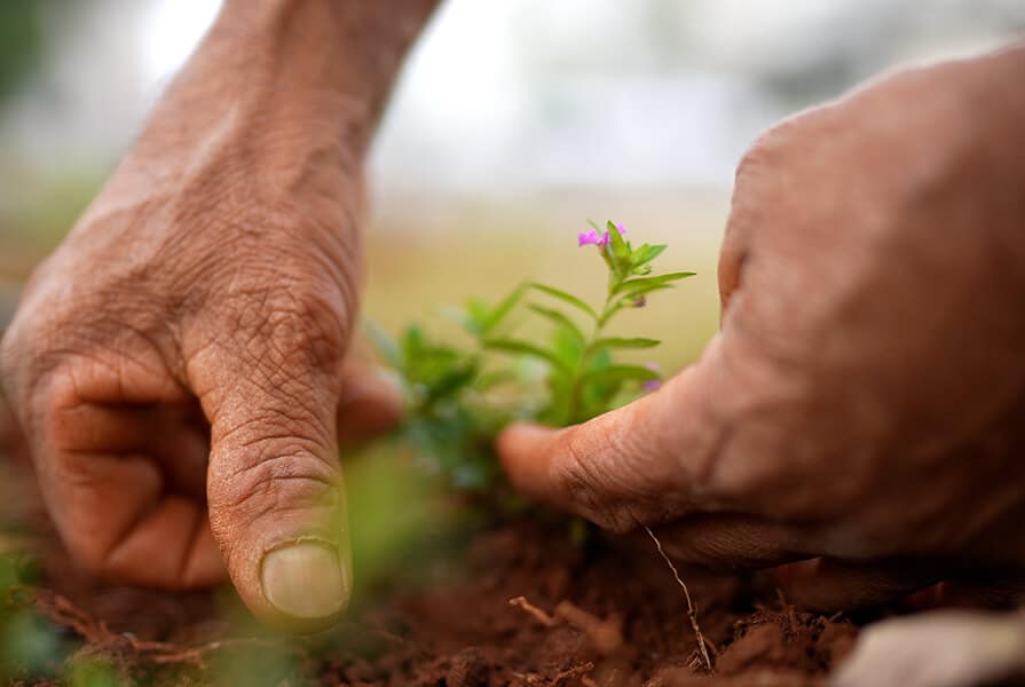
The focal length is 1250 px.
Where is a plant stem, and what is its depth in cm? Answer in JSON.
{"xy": [588, 356], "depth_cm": 25.0}
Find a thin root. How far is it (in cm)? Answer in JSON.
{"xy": [690, 607], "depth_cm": 20.6}
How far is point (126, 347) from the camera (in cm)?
24.3
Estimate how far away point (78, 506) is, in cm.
25.0
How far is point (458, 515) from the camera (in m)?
0.29
